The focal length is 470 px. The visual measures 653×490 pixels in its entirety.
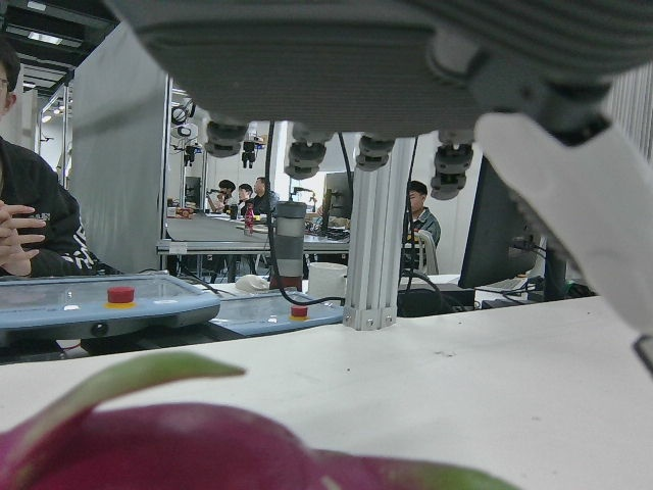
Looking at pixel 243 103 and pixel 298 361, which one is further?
pixel 298 361

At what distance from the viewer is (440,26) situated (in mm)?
67

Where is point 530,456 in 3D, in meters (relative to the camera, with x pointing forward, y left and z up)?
(0.322, -0.138, -0.146)

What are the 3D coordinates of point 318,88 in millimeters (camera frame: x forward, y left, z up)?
(93, 2, 30)

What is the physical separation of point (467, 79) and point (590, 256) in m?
0.04

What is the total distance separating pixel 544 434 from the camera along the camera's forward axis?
14.03 inches

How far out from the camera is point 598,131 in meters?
0.07

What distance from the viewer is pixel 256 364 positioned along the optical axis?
1.501 feet

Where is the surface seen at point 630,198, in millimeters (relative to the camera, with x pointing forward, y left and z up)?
(74, -47, 7)

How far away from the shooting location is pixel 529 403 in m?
0.41

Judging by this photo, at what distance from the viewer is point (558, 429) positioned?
36.8cm

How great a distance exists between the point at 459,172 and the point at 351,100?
0.15m

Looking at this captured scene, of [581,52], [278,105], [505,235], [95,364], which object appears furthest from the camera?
[505,235]

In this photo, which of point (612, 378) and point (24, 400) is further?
point (612, 378)

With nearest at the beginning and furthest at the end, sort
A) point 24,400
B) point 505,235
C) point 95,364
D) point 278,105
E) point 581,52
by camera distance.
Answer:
point 581,52
point 278,105
point 24,400
point 95,364
point 505,235

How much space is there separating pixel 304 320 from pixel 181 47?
0.58m

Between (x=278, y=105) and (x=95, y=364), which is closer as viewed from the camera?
(x=278, y=105)

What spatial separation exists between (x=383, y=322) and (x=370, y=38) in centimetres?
56.7

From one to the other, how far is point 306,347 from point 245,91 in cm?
45.4

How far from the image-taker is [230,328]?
1.952ft

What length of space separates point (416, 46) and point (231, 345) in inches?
18.61

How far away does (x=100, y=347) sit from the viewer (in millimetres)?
525

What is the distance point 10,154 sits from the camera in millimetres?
1035
